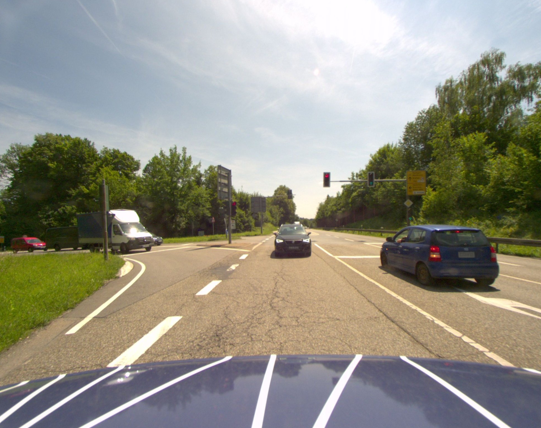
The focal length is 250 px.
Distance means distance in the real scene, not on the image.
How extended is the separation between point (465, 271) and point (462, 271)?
0.04 meters

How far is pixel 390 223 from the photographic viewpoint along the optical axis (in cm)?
3439

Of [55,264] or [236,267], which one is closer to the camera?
[236,267]

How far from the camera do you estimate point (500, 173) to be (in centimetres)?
1765

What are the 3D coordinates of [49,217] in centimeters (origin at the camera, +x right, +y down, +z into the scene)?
(-4298, 79, 4987)

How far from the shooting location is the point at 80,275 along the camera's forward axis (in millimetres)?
9314

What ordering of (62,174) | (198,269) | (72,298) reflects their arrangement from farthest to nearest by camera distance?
(62,174) > (198,269) > (72,298)

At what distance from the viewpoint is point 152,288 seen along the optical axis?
6.95 m

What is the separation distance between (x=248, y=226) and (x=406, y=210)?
3694cm

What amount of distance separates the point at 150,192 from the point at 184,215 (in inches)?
306

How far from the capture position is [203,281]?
25.6 ft

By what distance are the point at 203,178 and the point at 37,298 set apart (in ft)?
194

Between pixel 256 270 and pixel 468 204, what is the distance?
2197cm

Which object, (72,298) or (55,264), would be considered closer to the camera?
(72,298)

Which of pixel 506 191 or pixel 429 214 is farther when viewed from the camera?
pixel 429 214

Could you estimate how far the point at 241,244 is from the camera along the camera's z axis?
20917 millimetres

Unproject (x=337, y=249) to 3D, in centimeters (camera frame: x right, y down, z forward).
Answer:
(404, 217, 1508)

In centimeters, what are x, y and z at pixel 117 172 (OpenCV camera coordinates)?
(-3267, -869, 5524)

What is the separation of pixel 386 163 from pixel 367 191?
6581 mm

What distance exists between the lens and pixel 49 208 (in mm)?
49343

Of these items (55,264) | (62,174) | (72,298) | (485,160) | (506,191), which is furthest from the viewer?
(62,174)

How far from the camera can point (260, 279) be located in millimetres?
7697

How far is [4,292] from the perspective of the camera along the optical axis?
6828 mm
